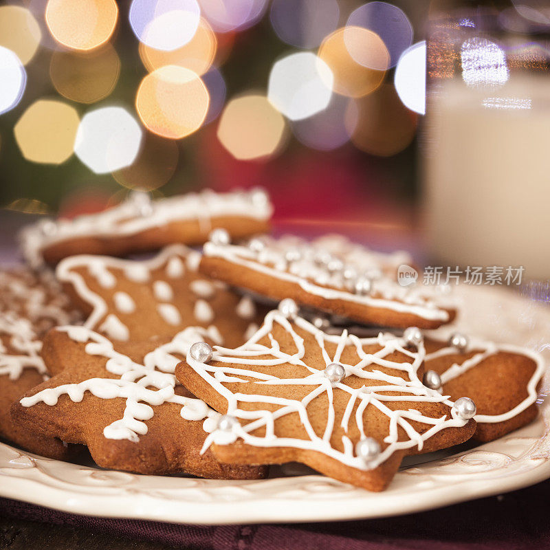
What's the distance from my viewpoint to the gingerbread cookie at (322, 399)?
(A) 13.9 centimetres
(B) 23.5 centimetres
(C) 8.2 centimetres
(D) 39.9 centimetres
(B)
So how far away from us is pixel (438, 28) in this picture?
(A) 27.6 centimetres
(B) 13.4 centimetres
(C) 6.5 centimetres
(A)
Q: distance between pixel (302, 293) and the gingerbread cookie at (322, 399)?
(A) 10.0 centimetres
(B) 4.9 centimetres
(B)
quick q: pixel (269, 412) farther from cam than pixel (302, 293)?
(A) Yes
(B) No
(B)
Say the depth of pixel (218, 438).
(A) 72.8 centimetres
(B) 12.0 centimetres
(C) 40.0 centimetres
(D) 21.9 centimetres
(D)
